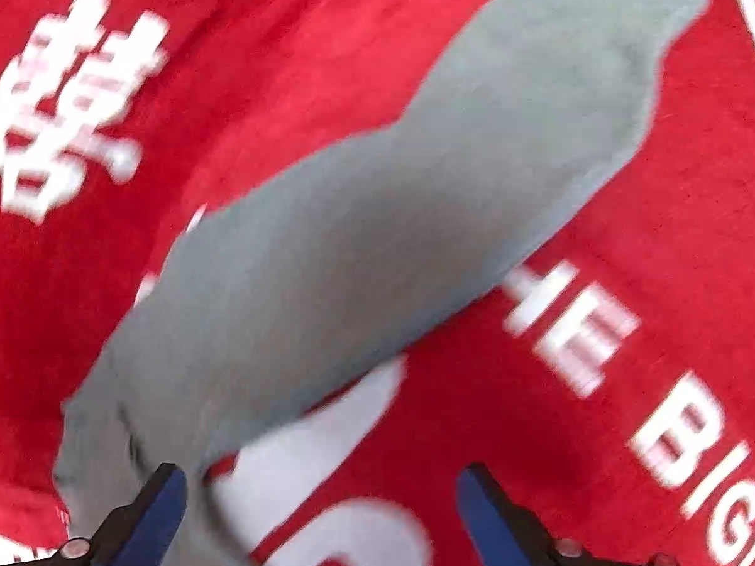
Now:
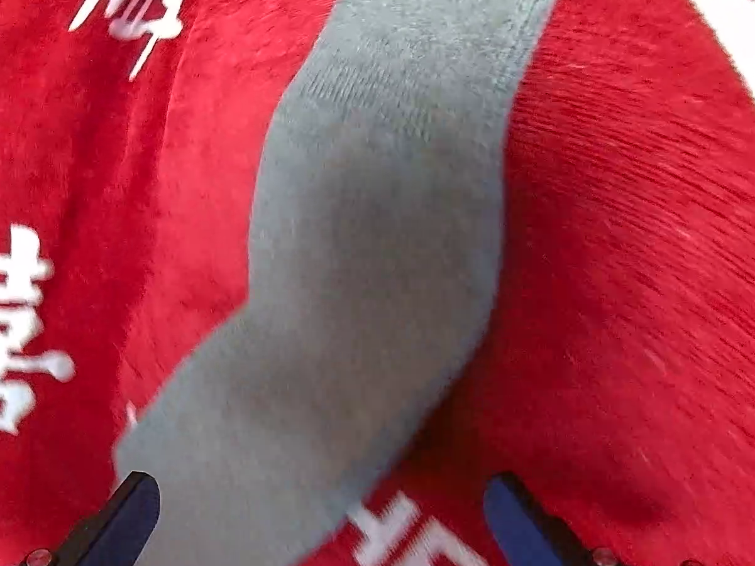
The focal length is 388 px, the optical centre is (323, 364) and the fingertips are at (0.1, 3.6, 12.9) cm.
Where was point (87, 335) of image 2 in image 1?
[169, 137]
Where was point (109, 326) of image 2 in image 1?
[196, 138]
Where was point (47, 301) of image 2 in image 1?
[143, 93]
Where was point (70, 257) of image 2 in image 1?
[187, 59]
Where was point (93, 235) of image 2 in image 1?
[222, 47]
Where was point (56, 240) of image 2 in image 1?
[184, 39]
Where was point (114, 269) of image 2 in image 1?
[230, 84]
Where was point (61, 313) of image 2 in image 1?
[153, 108]
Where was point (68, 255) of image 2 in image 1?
[187, 58]
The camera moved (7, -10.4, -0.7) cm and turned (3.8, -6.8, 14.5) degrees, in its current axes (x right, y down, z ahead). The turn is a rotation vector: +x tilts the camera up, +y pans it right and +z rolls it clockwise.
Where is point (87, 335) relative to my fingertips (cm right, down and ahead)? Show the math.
Match in image 1: (169, 137)
Lens distortion: too large to triangulate
Depth by eye ≈ 28.0 cm
Right of the camera ≈ -19.7 cm
Down from the camera ≈ -2.4 cm
Offset = (right, down, depth) − fingertips = (-19.7, -2.4, 28.0) − (0.1, 3.6, 12.9) = (-19.8, -6.0, 15.1) cm
Between the fingers? no
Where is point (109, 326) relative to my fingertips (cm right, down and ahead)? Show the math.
Match in image 1: (196, 138)
Lens distortion: too large to triangulate
Depth by eye ≈ 28.3 cm
Right of the camera ≈ -17.6 cm
Down from the camera ≈ -3.1 cm
Offset = (right, down, depth) − fingertips = (-17.6, -3.1, 28.3) − (0.1, 3.6, 12.9) = (-17.7, -6.7, 15.4) cm
Between the fingers? no
